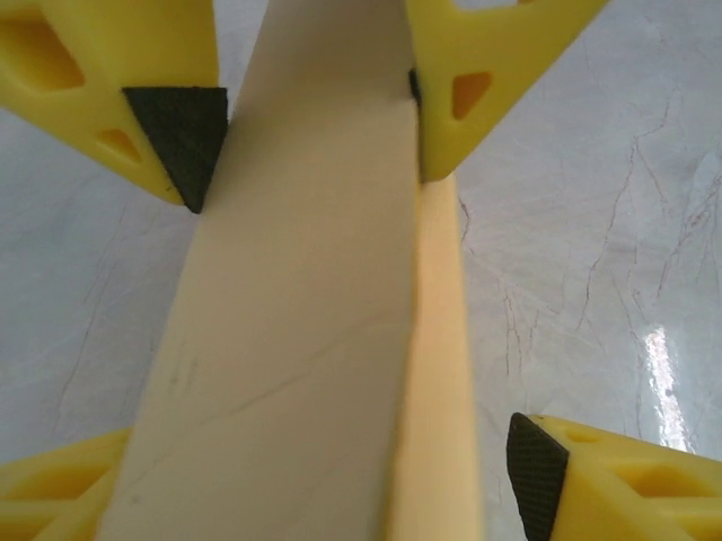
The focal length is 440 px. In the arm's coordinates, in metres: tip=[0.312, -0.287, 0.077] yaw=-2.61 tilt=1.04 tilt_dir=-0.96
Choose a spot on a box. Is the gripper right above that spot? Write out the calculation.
Box: pixel (305, 339)
Spot straight below the gripper: (358, 439)
Error right in the picture ~ 0.000 m
Error up in the picture ~ 0.002 m
Picture right, in the arm's axes = (cos(yaw), sin(yaw)) = (cos(-2.61), sin(-2.61)) = (-0.862, -0.507)
Picture up, in the arm's axes = (-sin(yaw), cos(yaw)) = (0.507, -0.862)
Move = error right * picture right + error up * picture up = 0.000 * (-0.862, -0.507) + 0.002 * (0.507, -0.862) = (0.001, -0.002) m
New position = tip + move = (0.312, -0.287) + (0.001, -0.002) = (0.313, -0.289) m
Length of the move = sqrt(0.001**2 + (-0.002)**2) = 0.002 m
Lined up (within 0.02 m)? 0.002 < 0.02, so yes
